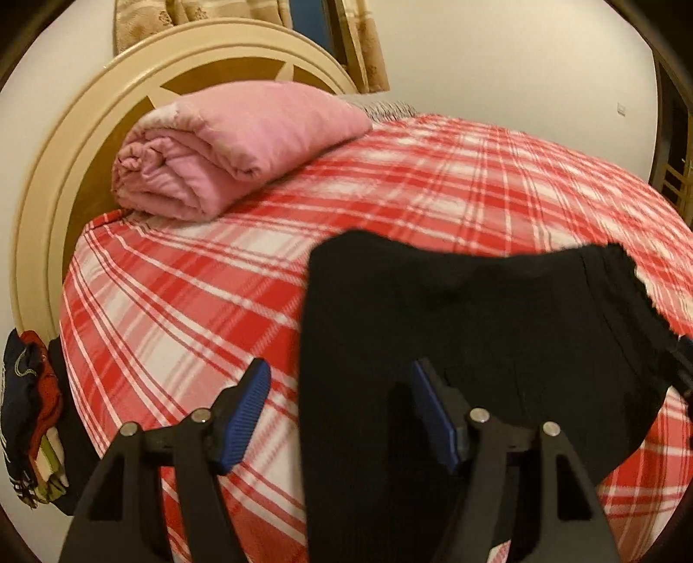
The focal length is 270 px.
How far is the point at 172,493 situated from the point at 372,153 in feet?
2.02

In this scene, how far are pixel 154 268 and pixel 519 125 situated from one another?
2.06 meters

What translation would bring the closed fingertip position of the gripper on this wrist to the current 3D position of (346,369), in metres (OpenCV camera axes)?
(0.005, 0.009, 0.023)

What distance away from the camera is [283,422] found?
153mm

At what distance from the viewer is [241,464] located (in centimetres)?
13.7

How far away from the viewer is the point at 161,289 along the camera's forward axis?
26.4 cm

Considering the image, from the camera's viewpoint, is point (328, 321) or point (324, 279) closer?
point (328, 321)

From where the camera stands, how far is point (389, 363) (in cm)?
15.2

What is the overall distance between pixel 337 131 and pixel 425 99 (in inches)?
52.91

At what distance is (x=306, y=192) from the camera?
1.278 ft

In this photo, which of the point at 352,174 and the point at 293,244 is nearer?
the point at 293,244

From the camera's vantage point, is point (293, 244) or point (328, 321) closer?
point (328, 321)

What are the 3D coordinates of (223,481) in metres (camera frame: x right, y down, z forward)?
(-0.075, 0.122, 0.130)

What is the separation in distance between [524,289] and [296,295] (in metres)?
0.18

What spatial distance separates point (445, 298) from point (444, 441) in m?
0.12

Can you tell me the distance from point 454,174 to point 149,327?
50.6 cm

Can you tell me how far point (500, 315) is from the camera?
0.515ft

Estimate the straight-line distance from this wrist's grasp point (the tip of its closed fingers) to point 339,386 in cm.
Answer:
2.4

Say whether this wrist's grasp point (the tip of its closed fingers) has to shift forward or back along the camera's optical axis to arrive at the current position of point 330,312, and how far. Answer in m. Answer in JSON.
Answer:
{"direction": "forward", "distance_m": 0.051}

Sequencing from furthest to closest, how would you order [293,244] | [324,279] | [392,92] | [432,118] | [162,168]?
[392,92], [432,118], [162,168], [293,244], [324,279]

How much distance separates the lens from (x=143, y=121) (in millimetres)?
300

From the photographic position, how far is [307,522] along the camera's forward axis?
96 millimetres

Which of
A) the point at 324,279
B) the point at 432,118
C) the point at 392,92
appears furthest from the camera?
the point at 392,92

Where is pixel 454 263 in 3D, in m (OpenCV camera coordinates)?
(0.089, -0.024, 0.190)

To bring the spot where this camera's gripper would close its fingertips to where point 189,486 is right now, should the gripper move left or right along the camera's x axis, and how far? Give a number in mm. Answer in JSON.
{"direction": "left", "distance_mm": 36}

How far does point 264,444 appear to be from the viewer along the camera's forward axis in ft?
0.48

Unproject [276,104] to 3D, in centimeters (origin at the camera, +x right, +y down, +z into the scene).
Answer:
(-10.6, -32.7, 36.0)
